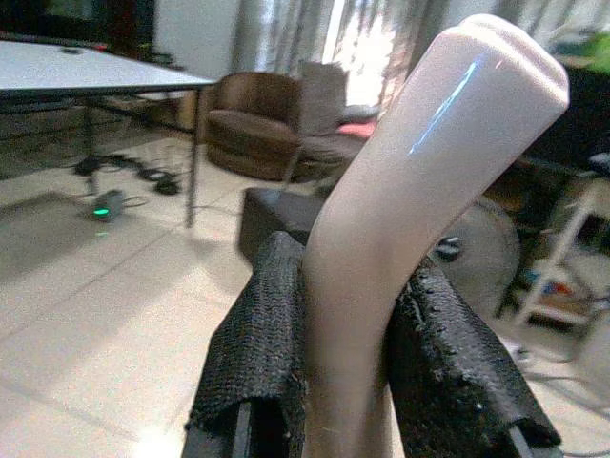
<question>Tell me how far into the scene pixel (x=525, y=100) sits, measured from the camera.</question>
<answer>6.4cm</answer>
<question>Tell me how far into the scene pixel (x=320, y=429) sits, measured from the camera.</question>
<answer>8.1cm</answer>
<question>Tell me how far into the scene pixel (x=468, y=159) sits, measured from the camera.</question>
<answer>6.6cm</answer>
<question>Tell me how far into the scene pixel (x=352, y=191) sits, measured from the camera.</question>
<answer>7.2cm</answer>
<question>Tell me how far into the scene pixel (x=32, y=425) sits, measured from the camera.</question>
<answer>83.2cm</answer>
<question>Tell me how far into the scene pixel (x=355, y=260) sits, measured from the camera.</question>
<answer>7.0cm</answer>
